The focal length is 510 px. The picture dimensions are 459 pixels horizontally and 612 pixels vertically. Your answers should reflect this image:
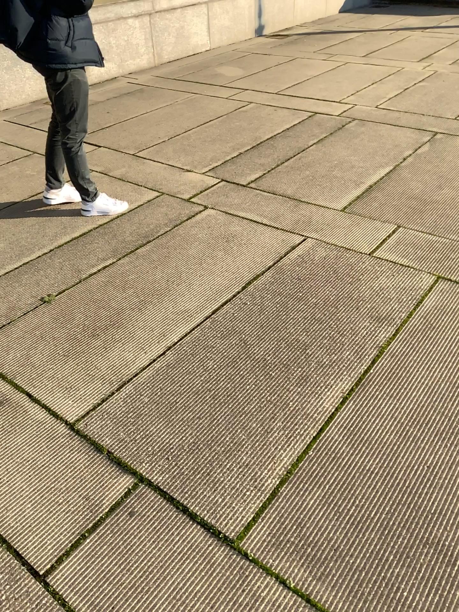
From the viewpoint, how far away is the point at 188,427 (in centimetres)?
180

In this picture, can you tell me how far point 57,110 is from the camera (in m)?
2.78

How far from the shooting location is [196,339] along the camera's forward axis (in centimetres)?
220

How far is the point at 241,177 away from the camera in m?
3.65

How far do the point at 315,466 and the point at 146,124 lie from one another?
13.2 ft

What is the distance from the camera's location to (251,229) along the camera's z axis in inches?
119

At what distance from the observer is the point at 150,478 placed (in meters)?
1.62

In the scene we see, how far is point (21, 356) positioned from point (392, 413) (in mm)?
1517

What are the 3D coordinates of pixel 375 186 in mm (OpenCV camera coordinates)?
(991, -763, 3410)

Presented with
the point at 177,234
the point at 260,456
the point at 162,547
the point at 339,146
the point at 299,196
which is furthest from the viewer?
the point at 339,146

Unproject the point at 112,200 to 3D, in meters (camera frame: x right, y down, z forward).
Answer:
(-0.77, -0.66, 3.36)

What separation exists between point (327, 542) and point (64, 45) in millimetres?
2509

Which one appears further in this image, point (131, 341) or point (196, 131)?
point (196, 131)

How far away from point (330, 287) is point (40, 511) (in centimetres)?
159

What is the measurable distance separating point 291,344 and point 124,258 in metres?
1.16

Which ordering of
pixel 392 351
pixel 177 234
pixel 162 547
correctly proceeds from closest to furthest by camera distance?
pixel 162 547 → pixel 392 351 → pixel 177 234

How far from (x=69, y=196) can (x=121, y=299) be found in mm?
1338

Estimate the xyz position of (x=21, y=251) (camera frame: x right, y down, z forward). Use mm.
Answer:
(-1181, -276, 2881)

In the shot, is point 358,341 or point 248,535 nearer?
point 248,535

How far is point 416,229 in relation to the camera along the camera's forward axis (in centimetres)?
291

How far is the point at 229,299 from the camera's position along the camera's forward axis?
2.44 meters

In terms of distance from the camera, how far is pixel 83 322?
7.68 feet

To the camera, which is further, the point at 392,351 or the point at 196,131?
the point at 196,131
